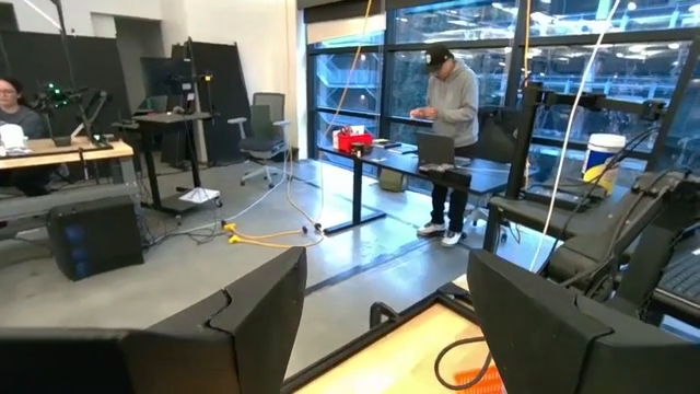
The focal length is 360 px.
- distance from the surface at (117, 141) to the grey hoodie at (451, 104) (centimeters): 253
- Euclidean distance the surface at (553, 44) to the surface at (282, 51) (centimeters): 350
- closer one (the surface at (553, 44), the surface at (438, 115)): surface at (438, 115)
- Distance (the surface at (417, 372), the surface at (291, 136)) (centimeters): 508
